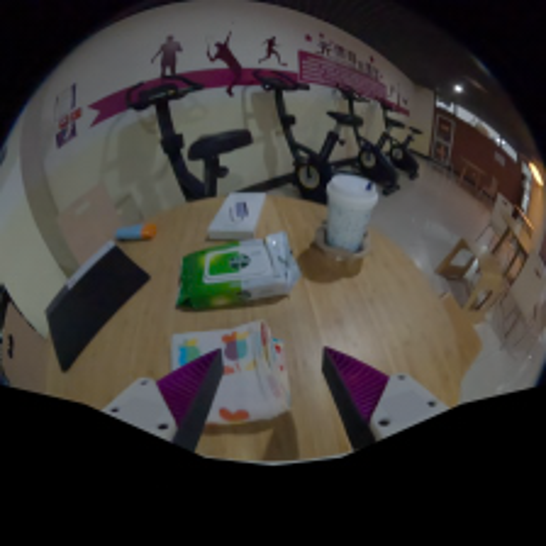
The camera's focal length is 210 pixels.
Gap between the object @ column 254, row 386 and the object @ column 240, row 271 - 6.6 cm
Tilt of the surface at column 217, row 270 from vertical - 85 degrees
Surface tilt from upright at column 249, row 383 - 83 degrees
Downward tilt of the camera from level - 47 degrees
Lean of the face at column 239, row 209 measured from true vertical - 89 degrees
